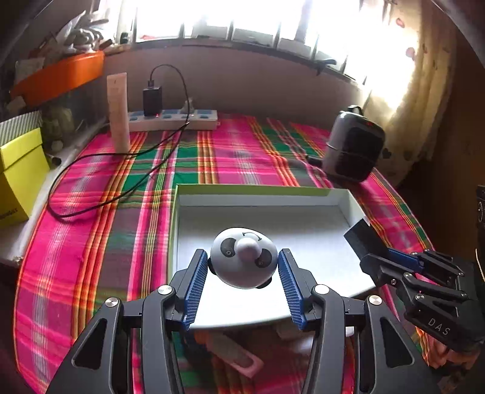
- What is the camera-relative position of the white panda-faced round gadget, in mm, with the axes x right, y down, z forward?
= 1, 30, 111
